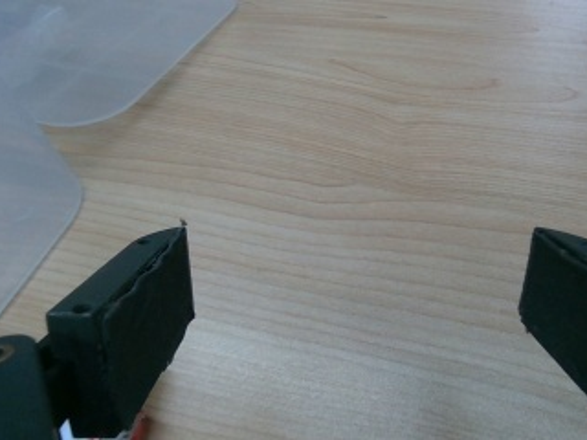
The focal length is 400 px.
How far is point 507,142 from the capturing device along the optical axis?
0.19 m

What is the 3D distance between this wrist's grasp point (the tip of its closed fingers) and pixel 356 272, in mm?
47

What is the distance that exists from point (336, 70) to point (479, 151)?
9.7cm

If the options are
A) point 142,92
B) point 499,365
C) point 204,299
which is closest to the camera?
point 499,365

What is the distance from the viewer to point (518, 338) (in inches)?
5.31

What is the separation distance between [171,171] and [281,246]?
0.236 feet

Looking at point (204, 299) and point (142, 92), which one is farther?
point (142, 92)

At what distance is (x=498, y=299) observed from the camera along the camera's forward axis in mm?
144

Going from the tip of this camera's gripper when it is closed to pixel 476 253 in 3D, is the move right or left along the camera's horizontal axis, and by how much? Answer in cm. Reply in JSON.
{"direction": "right", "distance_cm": 5.7}

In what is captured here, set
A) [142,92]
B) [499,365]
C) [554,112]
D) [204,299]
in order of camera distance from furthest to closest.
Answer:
1. [142,92]
2. [554,112]
3. [204,299]
4. [499,365]

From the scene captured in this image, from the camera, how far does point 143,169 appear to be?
20.0cm

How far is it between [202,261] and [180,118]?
9.4cm

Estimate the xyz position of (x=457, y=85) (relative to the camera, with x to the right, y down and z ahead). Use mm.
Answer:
(92, -76, 217)

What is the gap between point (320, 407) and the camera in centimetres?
12.9

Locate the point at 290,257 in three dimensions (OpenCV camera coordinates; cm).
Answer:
(-0.1, 1.5, 16.3)

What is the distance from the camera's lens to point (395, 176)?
0.600 feet

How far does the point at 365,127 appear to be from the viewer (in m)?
0.20

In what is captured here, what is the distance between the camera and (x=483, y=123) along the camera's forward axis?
0.647 feet

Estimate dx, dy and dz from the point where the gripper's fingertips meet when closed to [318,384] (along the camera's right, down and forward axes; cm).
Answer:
(-0.8, 4.7, 2.2)

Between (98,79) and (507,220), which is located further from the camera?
(98,79)

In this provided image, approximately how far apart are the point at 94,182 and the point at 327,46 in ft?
0.52

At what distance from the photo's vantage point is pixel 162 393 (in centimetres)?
13.8

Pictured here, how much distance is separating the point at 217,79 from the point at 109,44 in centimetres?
8.9

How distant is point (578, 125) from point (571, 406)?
0.14m

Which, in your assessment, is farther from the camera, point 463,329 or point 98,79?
point 98,79

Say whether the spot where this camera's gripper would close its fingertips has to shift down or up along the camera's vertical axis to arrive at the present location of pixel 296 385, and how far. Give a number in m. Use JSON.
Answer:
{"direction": "down", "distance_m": 0.048}

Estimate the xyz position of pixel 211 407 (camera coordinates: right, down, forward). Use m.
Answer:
(-0.027, 0.062, 0.133)
